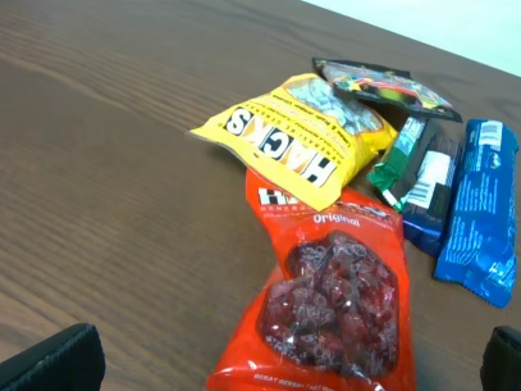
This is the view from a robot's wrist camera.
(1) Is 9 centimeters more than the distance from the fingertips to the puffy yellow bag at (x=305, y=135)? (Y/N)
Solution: N
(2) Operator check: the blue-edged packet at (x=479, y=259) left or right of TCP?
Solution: Right.
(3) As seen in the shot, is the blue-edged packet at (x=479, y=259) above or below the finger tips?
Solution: Above.
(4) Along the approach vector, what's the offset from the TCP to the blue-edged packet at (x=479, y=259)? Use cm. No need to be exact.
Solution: About 16 centimeters.
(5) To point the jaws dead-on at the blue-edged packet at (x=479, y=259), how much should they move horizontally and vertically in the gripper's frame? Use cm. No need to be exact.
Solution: Right 13 centimeters / down 8 centimeters.
